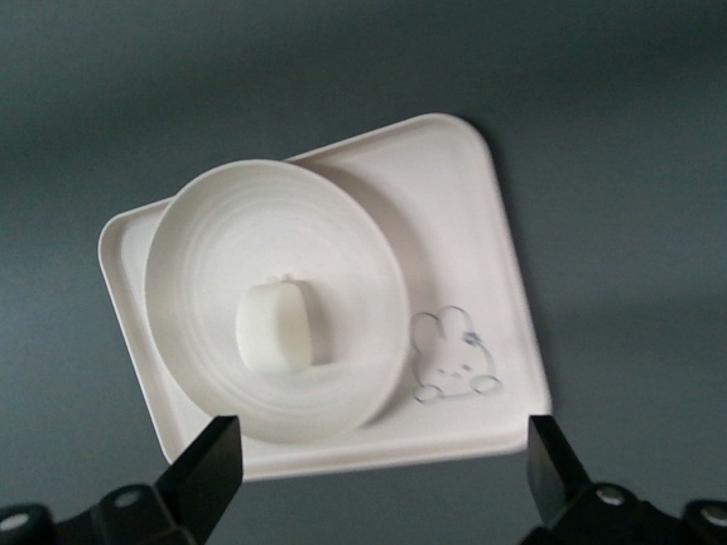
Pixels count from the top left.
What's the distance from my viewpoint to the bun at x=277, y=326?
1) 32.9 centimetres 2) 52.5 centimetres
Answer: 1
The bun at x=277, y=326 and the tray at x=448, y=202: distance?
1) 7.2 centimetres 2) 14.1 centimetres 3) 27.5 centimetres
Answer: 2
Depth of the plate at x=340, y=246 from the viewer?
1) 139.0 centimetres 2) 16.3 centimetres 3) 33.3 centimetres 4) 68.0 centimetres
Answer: 3
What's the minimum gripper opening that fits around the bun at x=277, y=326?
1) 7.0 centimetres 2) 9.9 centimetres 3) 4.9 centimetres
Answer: 3
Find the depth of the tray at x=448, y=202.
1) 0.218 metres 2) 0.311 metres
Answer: 2
